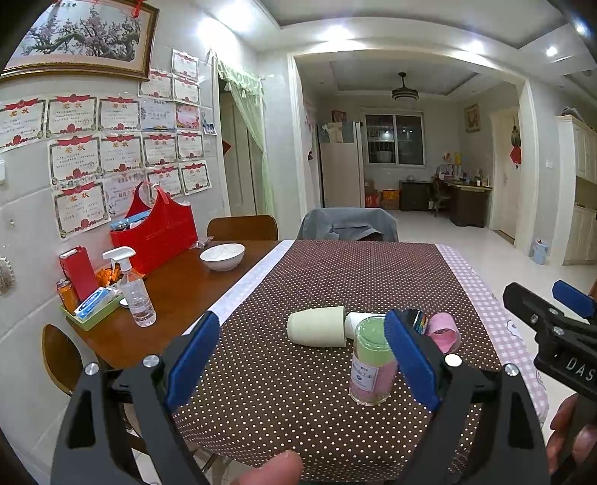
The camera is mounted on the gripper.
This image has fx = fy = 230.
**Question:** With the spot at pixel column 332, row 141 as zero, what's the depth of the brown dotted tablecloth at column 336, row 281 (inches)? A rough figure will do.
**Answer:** That's about -119 inches.

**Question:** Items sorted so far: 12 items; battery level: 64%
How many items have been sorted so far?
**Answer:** 12 items

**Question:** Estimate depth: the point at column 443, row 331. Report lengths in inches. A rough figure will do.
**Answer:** It's 13 inches away.

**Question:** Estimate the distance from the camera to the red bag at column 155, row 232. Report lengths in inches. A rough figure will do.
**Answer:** It's about 33 inches away.

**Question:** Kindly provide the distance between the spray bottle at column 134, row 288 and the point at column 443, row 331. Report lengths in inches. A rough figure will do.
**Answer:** The distance is about 27 inches.

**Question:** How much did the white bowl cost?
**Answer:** The photo can't tell us the price of the bowl.

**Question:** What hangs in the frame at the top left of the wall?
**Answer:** It is a picture of a tree with blossoms.

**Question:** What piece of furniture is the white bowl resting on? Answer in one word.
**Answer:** Table

